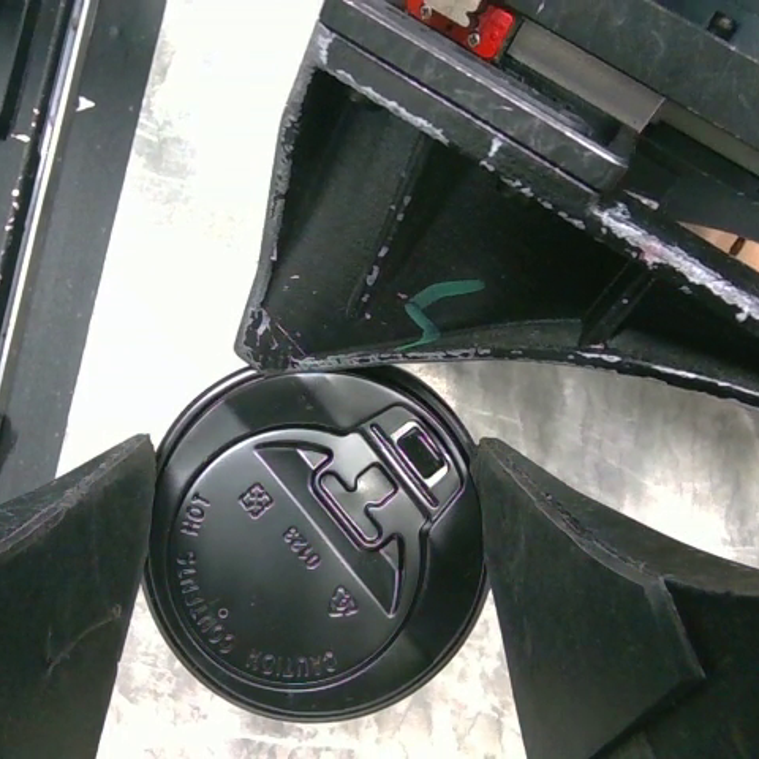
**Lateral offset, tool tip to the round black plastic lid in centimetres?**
right by 0.1 centimeters

